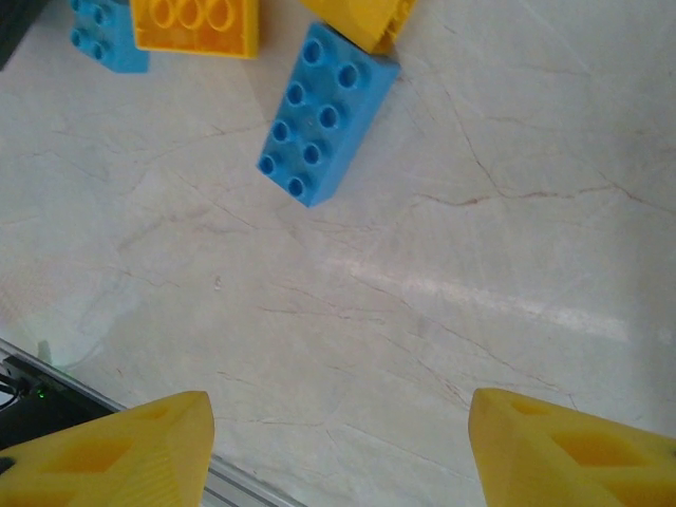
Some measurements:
(1) How far is the orange brick at x=195, y=23 from where the picture was taken? (Unit: inches) Tell me briefly.
Solution: The depth of the orange brick at x=195, y=23 is 7 in.
(2) depth from camera for the bare table at x=444, y=275
(Unit: inches) Tell me briefly.
Solution: The depth of the bare table at x=444, y=275 is 7 in.
(3) From the orange brick at x=195, y=23, how far is the bare table at x=444, y=275? (Unit: inches) Use a full sentence.
Solution: A straight line from the orange brick at x=195, y=23 to the bare table at x=444, y=275 would be 6 in long.
(4) does the camera sit more than 10 in from the loose blue brick at x=327, y=111
Write 1 for yes and 0 for no.
Solution: 0
(5) Estimate how far from the lens the smaller blue brick at x=106, y=37 is. (Unit: inches) Use a full sentence.
Solution: In camera coordinates, the smaller blue brick at x=106, y=37 has a depth of 8 in.
(6) How far from the camera would you say the point at x=216, y=180 is? (Unit: inches) Use a full sentence.
Solution: From the viewpoint of this photo, the point at x=216, y=180 is 9 in away.
(7) Find the distance between the smaller blue brick at x=106, y=37 and the loose blue brick at x=327, y=111. (Unit: inches) Reply in plain English.
Solution: Straight-line distance, the smaller blue brick at x=106, y=37 to the loose blue brick at x=327, y=111: 5 in.
(8) Checking: how far is the point at x=418, y=83 from the point at x=485, y=472? (Unit: inches) Use a full sentence.
Solution: Measured in 3D, the distance from the point at x=418, y=83 to the point at x=485, y=472 is 5 in.
